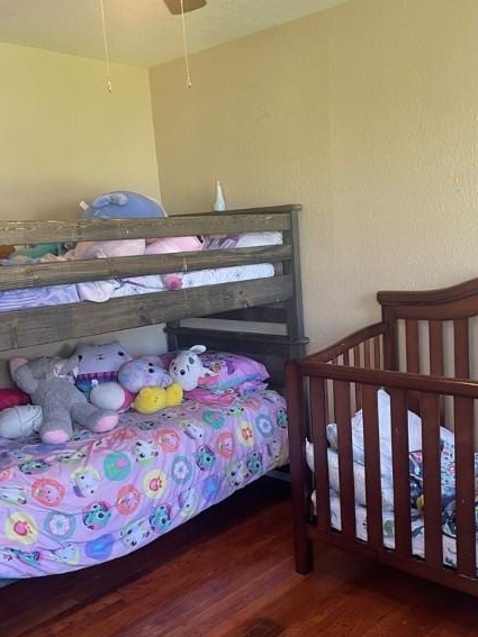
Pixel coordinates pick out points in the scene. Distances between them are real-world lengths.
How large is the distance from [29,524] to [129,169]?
205 centimetres

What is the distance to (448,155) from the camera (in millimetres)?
2450

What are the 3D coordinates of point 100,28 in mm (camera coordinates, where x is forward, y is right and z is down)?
(2799, -587, -1232)

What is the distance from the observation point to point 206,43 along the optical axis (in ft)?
10.2

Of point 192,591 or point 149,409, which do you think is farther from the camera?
point 149,409

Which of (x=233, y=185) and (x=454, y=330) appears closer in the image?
(x=454, y=330)

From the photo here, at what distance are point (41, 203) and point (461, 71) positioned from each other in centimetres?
196

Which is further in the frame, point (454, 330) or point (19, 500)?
point (454, 330)

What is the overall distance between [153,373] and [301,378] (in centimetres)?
85

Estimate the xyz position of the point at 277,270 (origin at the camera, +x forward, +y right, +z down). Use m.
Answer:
(2.96, 0.18, -0.22)

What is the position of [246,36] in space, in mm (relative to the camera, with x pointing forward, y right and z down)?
(3023, 39, -1308)

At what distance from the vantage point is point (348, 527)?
2.13 meters

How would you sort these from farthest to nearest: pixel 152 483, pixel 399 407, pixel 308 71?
pixel 308 71, pixel 152 483, pixel 399 407

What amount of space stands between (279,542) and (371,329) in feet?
3.11

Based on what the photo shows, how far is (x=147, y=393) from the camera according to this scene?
8.71 ft

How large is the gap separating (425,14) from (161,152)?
1.60 meters

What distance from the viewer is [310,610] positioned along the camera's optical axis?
203 centimetres

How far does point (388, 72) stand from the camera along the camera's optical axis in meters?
2.58

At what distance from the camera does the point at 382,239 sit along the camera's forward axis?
270cm

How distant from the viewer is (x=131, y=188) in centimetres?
348

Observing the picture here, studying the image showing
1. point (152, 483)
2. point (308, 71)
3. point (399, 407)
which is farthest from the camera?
point (308, 71)

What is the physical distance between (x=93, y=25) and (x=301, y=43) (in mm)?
887

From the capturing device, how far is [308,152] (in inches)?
114
